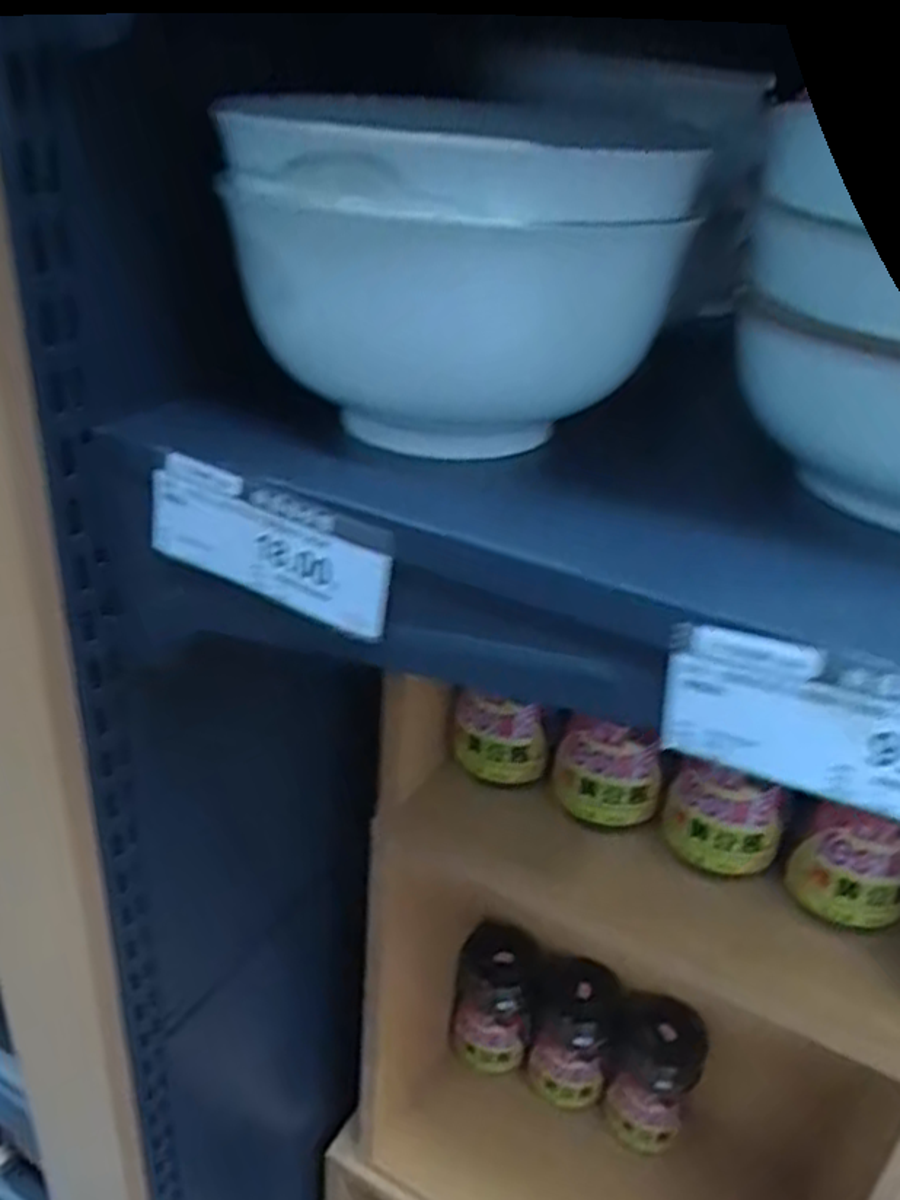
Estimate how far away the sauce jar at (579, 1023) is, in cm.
81.6
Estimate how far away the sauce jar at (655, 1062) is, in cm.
78.2
